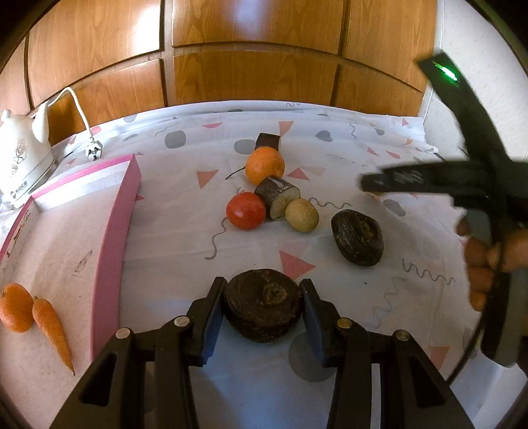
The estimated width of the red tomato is 2.9 cm.
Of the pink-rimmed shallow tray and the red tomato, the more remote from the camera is the red tomato.
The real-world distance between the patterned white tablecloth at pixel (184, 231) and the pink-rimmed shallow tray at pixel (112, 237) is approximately 5.8 cm.
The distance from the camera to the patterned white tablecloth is 15.1 cm.
